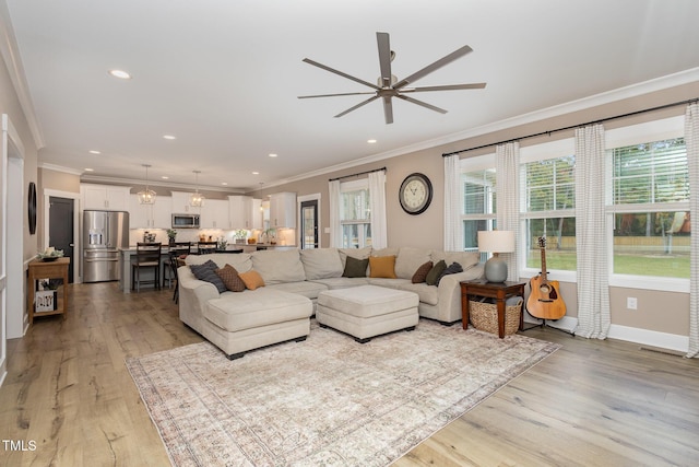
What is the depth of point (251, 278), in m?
4.391
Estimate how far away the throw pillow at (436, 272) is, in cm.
464.8
